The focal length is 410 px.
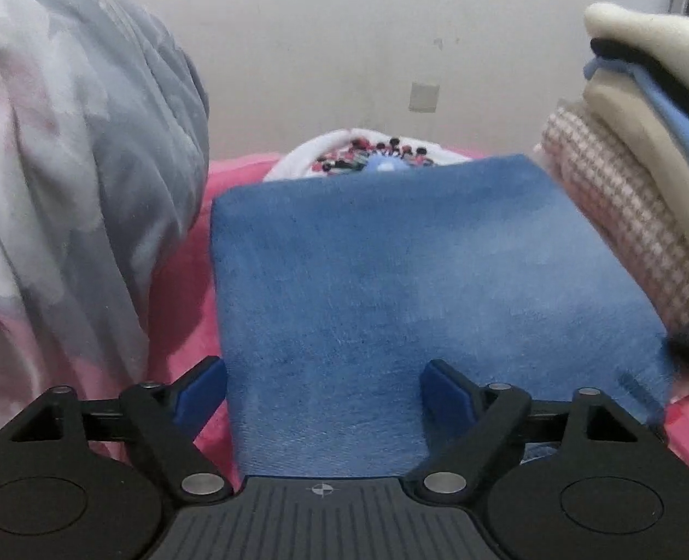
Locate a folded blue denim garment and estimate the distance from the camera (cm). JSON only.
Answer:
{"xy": [410, 292], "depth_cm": 18.8}

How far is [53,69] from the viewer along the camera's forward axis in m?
0.10

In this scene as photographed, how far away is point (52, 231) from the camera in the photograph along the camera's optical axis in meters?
0.11

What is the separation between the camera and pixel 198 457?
68mm

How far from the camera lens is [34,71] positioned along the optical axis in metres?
0.09

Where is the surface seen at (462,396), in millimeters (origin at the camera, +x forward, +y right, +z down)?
(111, 34, 33)

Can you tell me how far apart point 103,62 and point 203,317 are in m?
0.16

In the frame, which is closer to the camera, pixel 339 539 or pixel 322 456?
pixel 339 539

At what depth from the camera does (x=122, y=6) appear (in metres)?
0.14

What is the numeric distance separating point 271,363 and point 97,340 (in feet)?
0.23

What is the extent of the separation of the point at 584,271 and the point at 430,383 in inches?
5.18

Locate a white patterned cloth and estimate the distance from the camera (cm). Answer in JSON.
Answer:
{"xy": [367, 155], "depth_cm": 38.5}

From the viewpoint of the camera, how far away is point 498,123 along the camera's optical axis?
1.11m

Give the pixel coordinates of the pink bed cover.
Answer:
[235,177]

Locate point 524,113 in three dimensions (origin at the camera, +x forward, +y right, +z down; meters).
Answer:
(1.092, 0.557, -0.501)

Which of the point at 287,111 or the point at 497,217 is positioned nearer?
the point at 497,217

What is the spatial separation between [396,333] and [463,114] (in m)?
1.08

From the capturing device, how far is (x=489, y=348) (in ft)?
0.55

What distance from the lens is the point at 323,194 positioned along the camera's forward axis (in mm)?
239

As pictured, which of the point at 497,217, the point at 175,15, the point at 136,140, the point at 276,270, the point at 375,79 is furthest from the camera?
the point at 375,79
